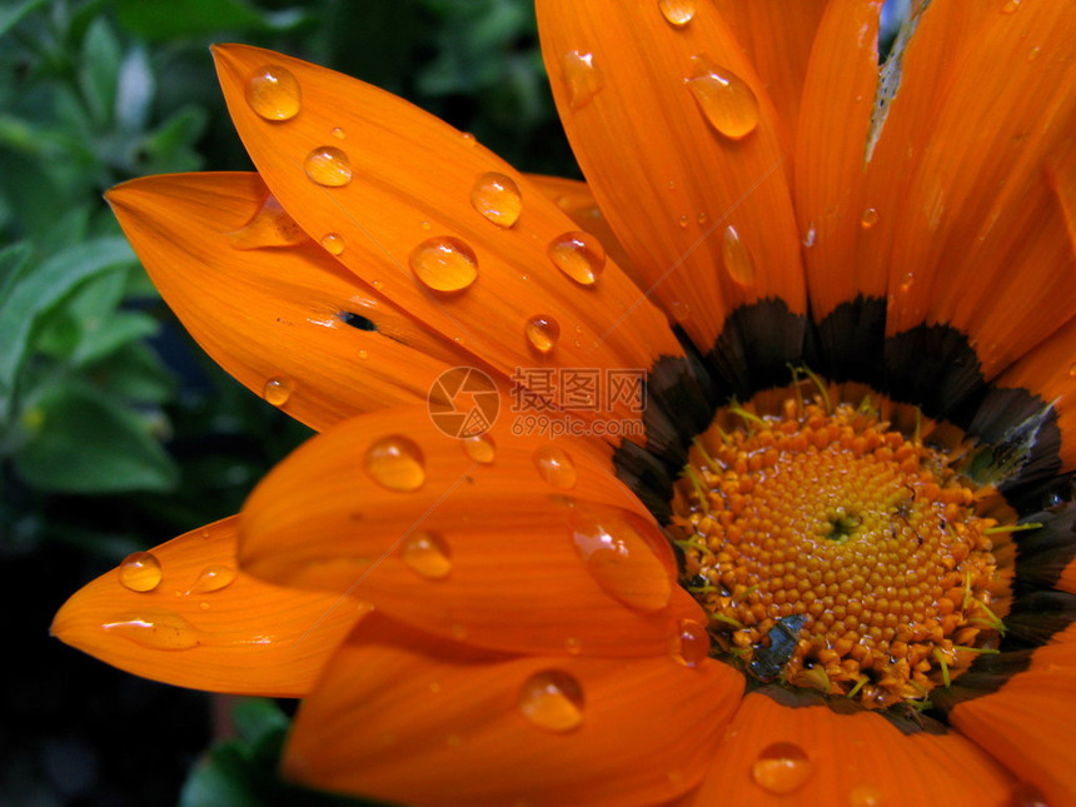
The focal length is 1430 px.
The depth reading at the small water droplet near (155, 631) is 81 mm.
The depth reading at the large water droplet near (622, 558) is 82 mm.
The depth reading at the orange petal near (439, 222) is 88 mm.
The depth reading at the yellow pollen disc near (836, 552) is 99 mm.
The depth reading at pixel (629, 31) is 91 mm.
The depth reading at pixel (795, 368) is 109 mm.
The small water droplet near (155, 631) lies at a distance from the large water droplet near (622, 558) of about 27 mm.
